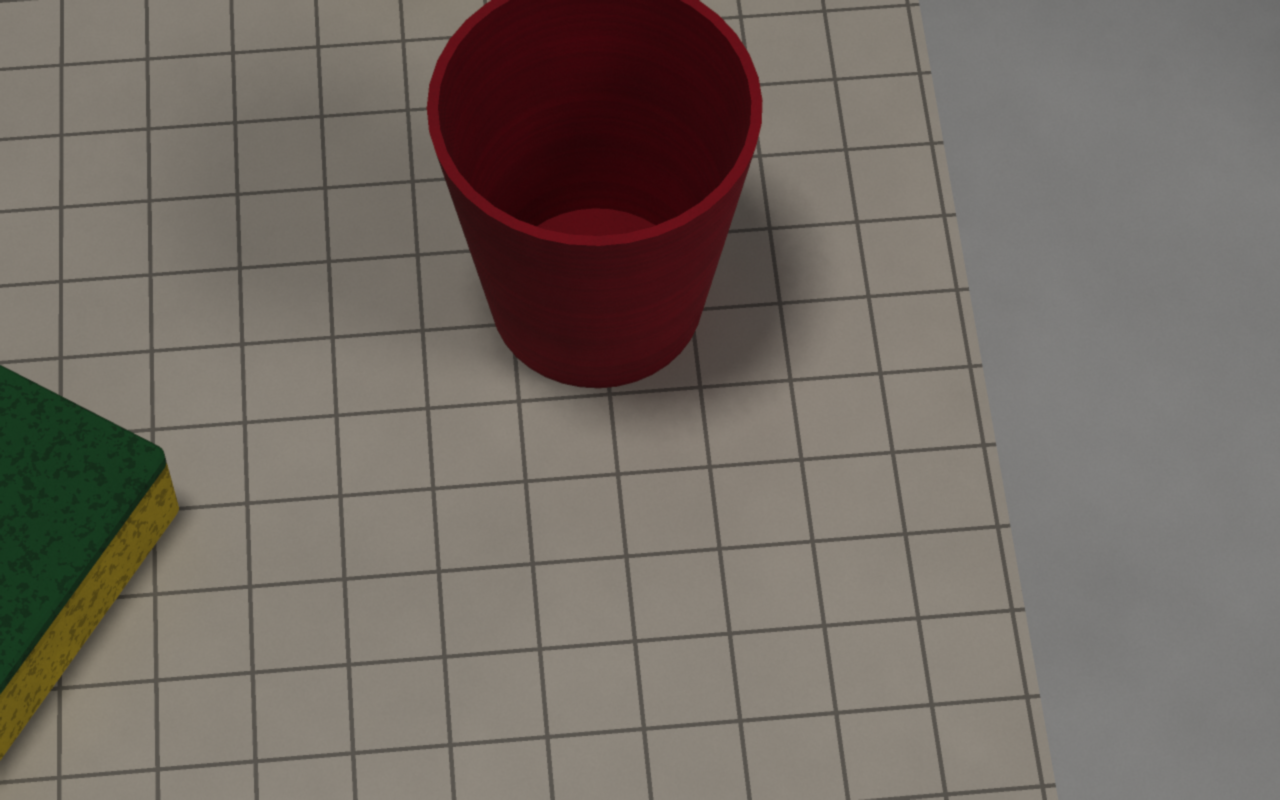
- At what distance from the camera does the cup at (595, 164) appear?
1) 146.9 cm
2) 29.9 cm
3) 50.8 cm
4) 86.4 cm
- 4) 86.4 cm
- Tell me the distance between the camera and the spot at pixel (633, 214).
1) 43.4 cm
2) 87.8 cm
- 2) 87.8 cm
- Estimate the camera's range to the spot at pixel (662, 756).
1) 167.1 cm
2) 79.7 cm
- 2) 79.7 cm
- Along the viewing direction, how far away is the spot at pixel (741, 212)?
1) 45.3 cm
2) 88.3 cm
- 2) 88.3 cm
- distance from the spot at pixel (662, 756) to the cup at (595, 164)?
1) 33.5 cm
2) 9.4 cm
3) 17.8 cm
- 3) 17.8 cm
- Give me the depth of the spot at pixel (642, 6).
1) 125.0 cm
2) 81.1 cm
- 2) 81.1 cm
